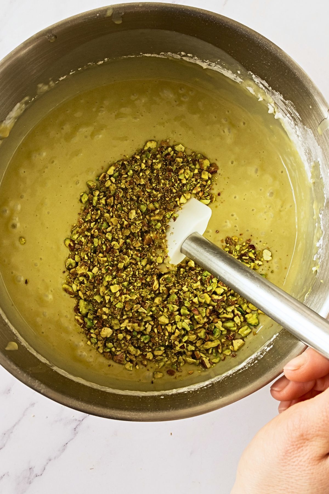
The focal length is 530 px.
Input: How far is the pile of chopped pistachios from where the picture was taken?
Output: 13.3 in
Input: How far is the white spatula head from where the picture was taken?
Output: 12.9 in
Input: How far is pixel (301, 120) from where the picture was taken?
Output: 12.6 in
Input: How far is pixel (181, 90) from where the picture was taken?
Output: 13.7 in
Input: How far is pixel (15, 125) from where the picture was taken?
Output: 12.8 in
Input: How far is pixel (61, 329) from where the picture was taken?
Output: 13.4 in
Input: Distance between pixel (301, 120) and the white spatula head @ (186, 227) please
Output: 3.7 in
